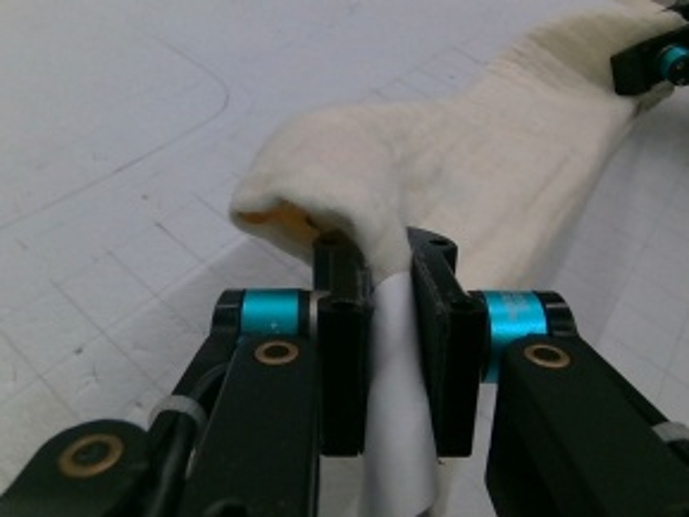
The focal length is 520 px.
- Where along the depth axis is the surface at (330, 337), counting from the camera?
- 8.1 centimeters
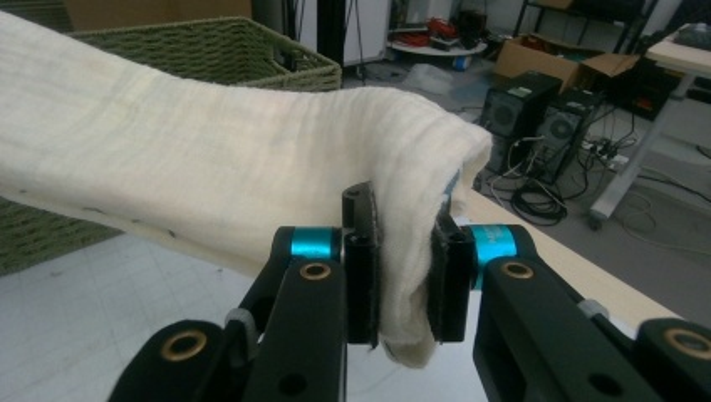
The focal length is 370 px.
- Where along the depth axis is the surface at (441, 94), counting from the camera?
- 243.2 centimeters
